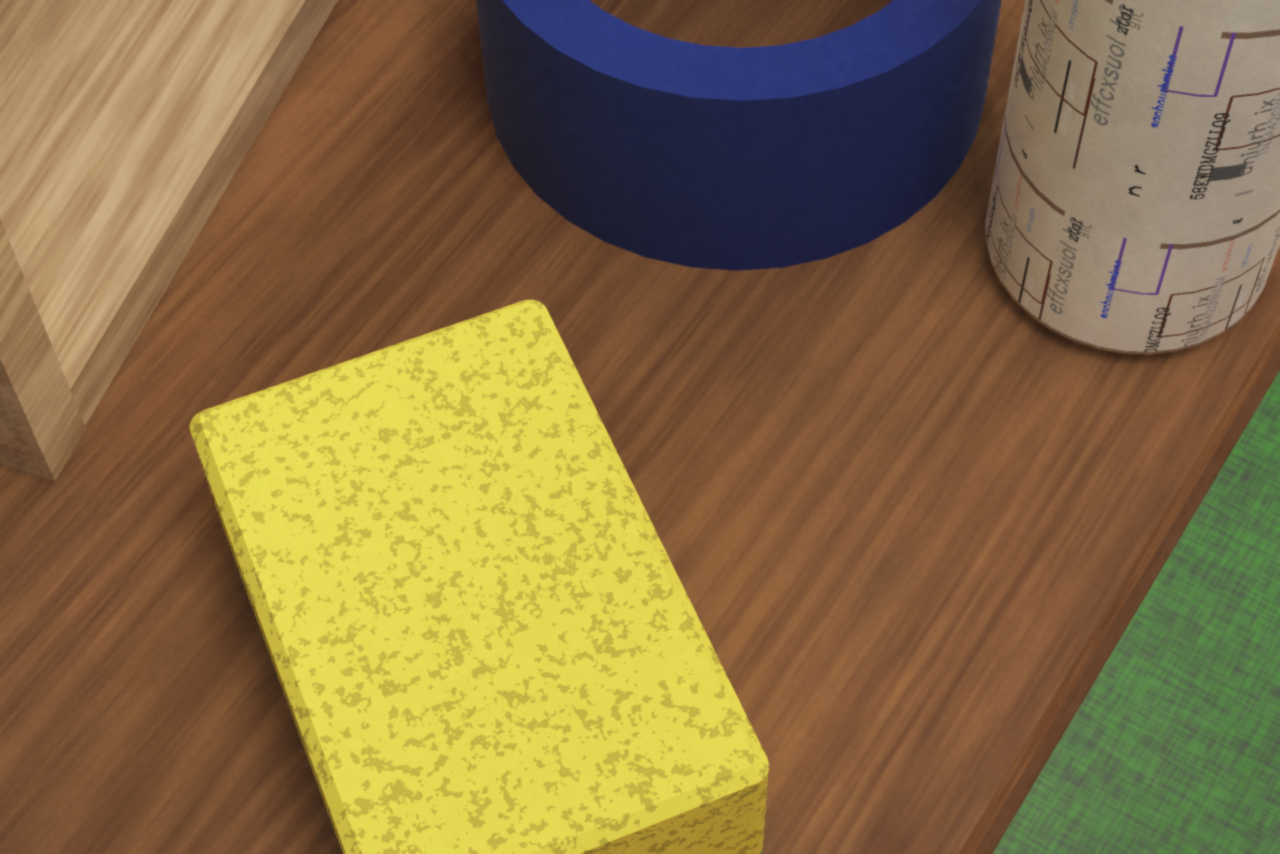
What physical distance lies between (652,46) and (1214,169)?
0.098 meters

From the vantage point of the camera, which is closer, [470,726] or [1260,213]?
[470,726]

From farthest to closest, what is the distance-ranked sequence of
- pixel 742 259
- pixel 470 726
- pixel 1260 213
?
pixel 742 259 → pixel 1260 213 → pixel 470 726

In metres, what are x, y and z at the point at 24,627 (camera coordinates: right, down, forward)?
(-0.105, 0.034, 0.384)

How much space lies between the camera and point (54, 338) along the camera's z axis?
40.2 cm

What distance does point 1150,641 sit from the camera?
4.395ft

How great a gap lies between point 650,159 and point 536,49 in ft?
0.092

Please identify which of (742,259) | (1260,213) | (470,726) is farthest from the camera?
(742,259)

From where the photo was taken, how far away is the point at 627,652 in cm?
33.5

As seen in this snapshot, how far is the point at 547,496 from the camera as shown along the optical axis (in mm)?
351

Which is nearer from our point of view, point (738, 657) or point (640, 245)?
point (738, 657)

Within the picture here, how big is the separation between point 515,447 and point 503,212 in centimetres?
8.9

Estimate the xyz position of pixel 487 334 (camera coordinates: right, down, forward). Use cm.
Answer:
(-2.5, -1.5, 36.8)

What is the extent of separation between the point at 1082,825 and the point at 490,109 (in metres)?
0.926

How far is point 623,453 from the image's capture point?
15.80 inches

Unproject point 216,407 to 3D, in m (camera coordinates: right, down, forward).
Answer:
(-0.068, -0.003, 0.362)

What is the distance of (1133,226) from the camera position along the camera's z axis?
1.237 ft

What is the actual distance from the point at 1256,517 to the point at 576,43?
3.530 ft

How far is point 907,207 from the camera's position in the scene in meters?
0.425

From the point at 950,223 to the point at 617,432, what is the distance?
7.9 cm

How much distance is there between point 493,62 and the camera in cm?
42.1

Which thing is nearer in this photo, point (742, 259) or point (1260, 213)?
point (1260, 213)

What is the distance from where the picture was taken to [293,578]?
1.126 feet
